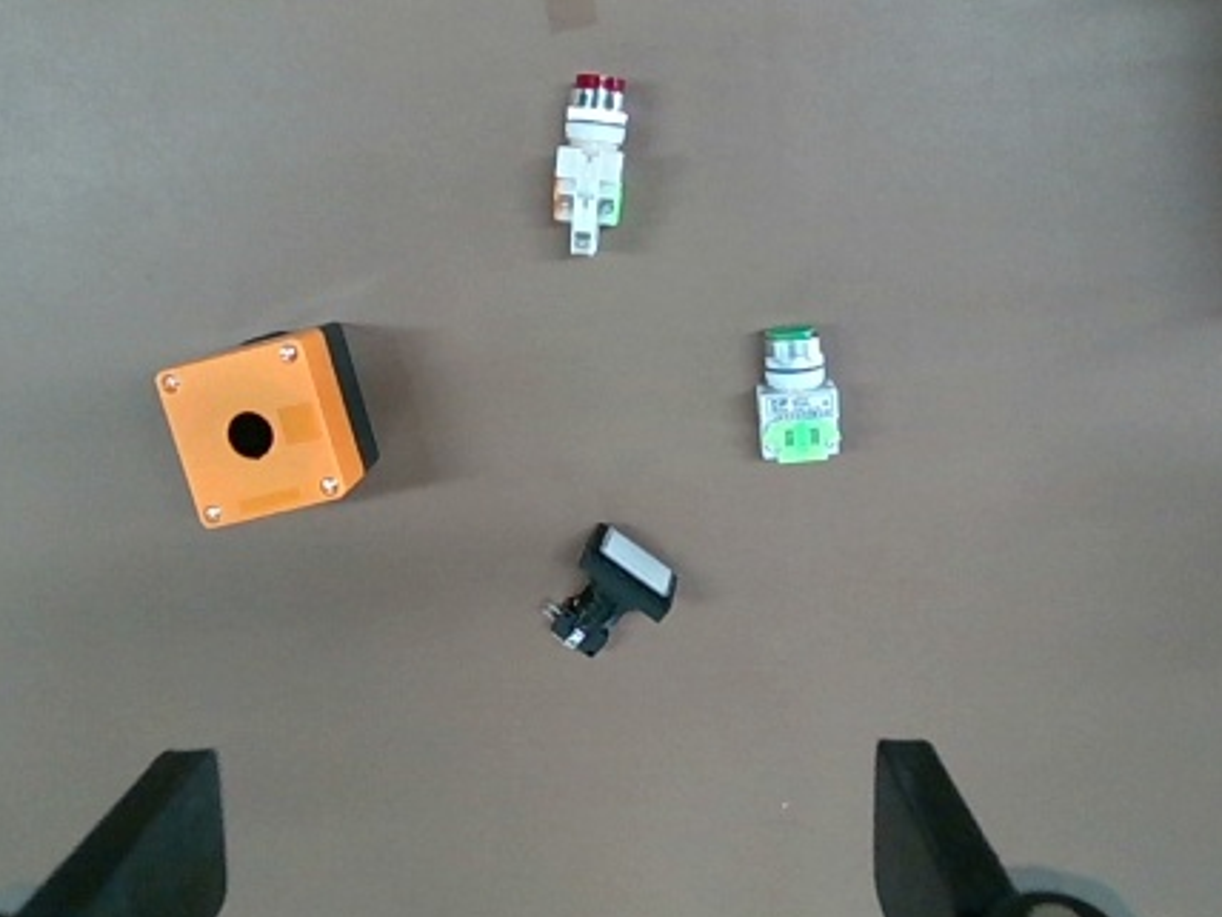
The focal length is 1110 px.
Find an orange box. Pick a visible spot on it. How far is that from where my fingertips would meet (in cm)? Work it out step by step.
Where the fingertips would meet: at (556, 770), depth ≈ 16.4 cm
Orange box: at (269, 424), depth ≈ 51.1 cm
Ahead = object depth - fingertip depth = 51.1 - 16.4 = 34.7 cm
Right of the fingertips ≈ -15.4 cm
Down from the fingertips ≈ -2.9 cm
Straight-line distance = sqrt(ahead^2 + right^2 + down^2) = sqrt(34.7^2 + (-15.4)^2 + (-2.9)^2) = 38.1 cm
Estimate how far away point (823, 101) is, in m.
0.53
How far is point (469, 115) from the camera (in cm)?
53.8
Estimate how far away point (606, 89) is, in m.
0.51
